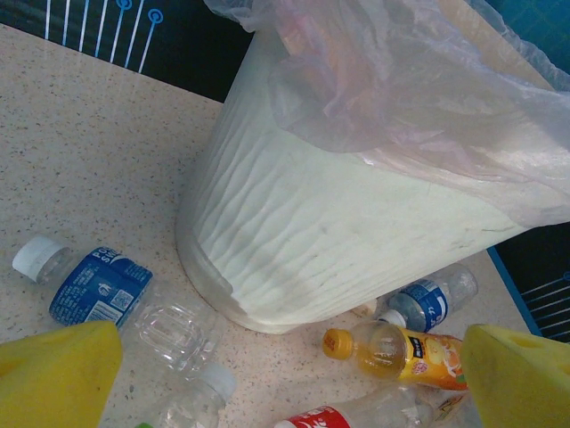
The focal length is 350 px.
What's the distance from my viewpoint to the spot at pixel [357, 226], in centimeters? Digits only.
20.5

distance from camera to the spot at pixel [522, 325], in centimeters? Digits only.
65.4

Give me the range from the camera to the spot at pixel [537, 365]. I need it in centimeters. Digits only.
6.7

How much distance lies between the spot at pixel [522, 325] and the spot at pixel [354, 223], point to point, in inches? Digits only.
25.3

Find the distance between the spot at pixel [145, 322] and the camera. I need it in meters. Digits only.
0.295

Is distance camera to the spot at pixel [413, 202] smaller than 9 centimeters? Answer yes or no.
No.

